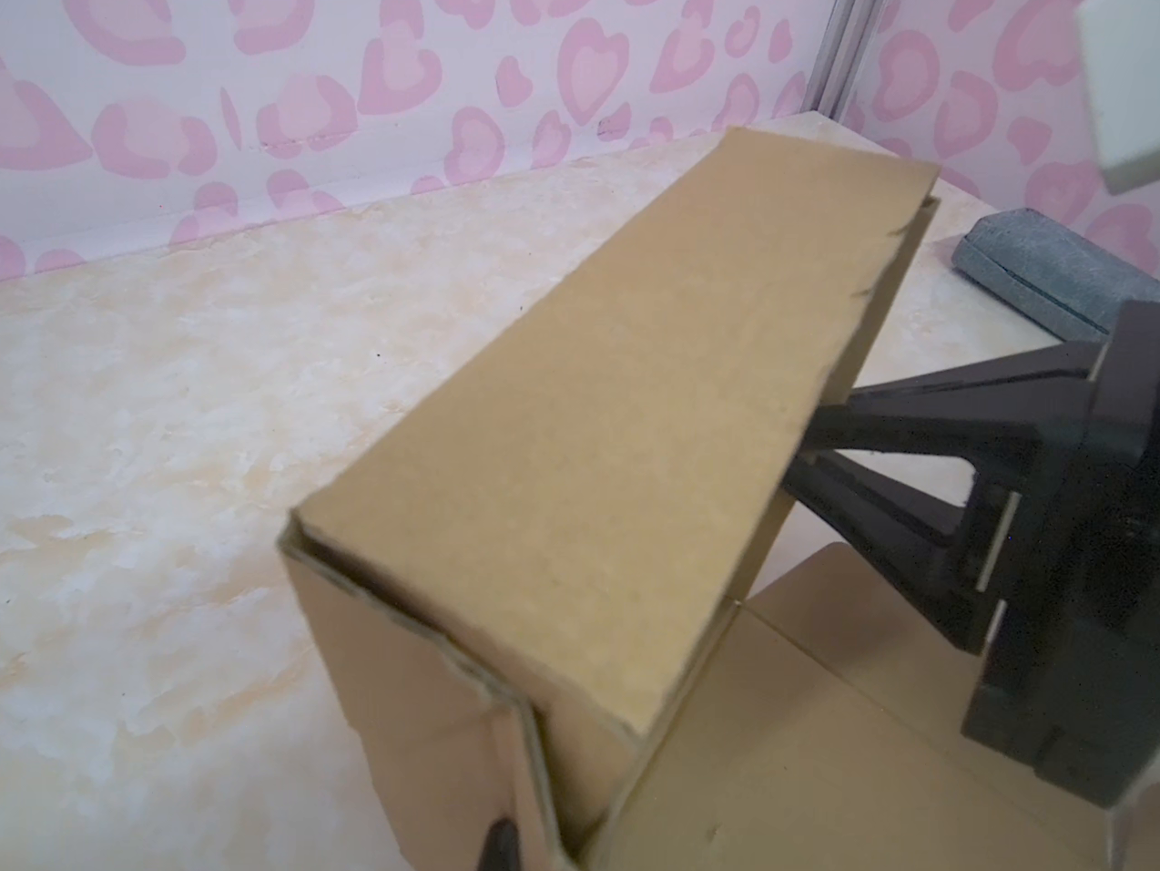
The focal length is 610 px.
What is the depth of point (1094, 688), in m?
0.12
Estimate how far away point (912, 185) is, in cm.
13.8
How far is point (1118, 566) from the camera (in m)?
0.12
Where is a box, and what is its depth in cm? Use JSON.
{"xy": [524, 562], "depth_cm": 7.9}
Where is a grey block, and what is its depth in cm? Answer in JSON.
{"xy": [1063, 281], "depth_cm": 40.4}
